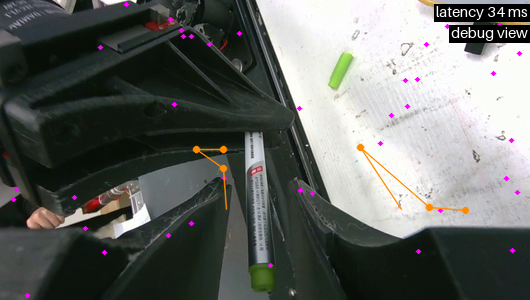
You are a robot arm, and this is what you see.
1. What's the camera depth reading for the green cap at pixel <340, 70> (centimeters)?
31.6 cm
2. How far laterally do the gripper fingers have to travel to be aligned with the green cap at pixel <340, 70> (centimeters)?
Right 9.5 cm
